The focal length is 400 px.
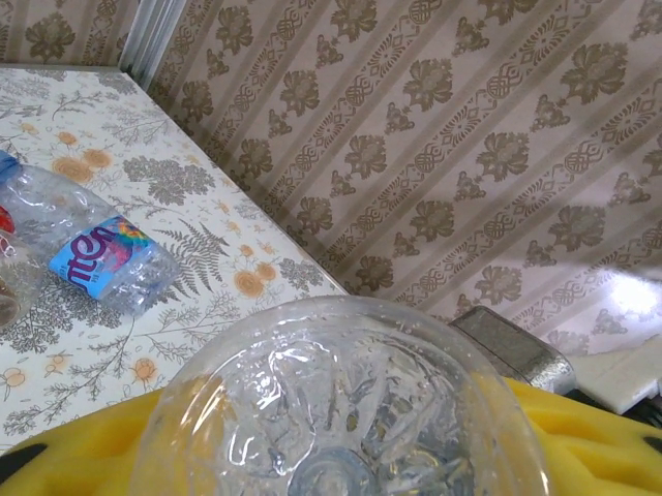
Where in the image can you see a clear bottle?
(341,412)

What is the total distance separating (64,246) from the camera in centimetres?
34.1

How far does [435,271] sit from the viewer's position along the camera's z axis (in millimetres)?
637

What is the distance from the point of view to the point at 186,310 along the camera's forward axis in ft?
1.406

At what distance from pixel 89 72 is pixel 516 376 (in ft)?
2.264

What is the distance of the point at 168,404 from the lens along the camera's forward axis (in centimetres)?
7.5

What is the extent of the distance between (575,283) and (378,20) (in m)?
0.458

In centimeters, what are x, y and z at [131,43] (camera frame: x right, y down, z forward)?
(-33.2, -33.6, 65.3)

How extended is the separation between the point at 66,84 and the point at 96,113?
5.8 cm

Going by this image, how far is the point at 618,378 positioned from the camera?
4.09 inches

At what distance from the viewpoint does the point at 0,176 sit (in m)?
0.353

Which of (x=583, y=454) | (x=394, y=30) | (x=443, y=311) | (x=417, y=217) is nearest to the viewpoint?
(x=583, y=454)

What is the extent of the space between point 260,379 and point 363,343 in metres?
0.022

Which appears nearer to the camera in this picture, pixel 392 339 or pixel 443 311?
pixel 392 339

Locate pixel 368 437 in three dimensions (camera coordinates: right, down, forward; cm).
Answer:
(0.7, 3.7, 7.8)

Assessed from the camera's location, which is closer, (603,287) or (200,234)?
(200,234)

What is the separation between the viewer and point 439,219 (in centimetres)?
60.6

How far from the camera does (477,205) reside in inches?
22.77
